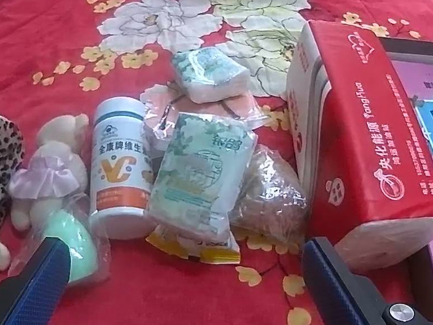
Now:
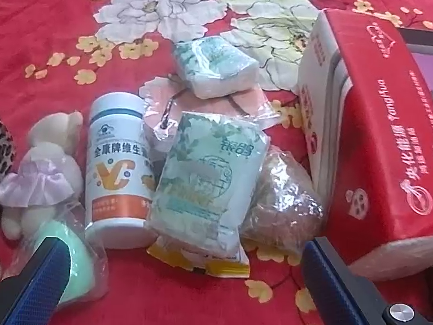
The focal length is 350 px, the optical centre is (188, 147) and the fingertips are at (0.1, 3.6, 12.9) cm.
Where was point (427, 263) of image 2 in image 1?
[405, 249]
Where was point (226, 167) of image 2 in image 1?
[217, 160]
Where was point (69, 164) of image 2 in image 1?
[75, 161]
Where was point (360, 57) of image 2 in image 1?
[339, 63]
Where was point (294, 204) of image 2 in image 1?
[279, 195]
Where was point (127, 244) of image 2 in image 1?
[128, 234]
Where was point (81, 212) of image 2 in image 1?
[86, 202]
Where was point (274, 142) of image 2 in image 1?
[262, 141]
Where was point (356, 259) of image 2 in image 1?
[336, 243]
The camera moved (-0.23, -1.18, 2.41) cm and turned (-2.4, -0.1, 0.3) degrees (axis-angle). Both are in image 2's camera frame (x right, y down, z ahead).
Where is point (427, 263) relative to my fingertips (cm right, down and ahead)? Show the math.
In image 1: (405, 249)
Lens distortion: too large to triangulate
Estimated depth ~ 17.1 cm
Right of the camera ~ 14.8 cm
Down from the camera ~ 7.1 cm
From the fingertips = (right, down, depth) - fingertips = (14.8, 7.1, 17.1) - (0.1, 3.6, 12.9) = (14.7, 3.5, 4.2) cm
Between the fingers? no
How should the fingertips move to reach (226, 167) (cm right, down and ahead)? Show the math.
In image 1: (217, 160)
Lens distortion: small
With the camera's turn undone = (217, 160) rotated by (2.4, 0.1, -0.3) degrees = (218, 145)
Shift in y = 145 - 167 = -22 px
Pixels from centre = 145 - 147 = -2 px
Depth = (focal length * move down - pixels from centre * move ahead) / shift = (350 * (-1.18) - (-2) * 2.41) / (-22) = (-413 - (-4.82)) / (-22) = -408.18 / (-22) = 18.6 cm
Right of the camera = (x - centre x) * depth / focal length = (226 - 188) * 18.6 / 350 = 2.0 cm
Down from the camera = (y - centre y) * depth / focal length = (167 - 147) * 18.6 / 350 = 1.1 cm
From the fingertips = (right, down, depth) - fingertips = (2.0, 1.1, 18.6) - (0.1, 3.6, 12.9) = (1.9, -2.5, 5.7) cm
Between the fingers? no
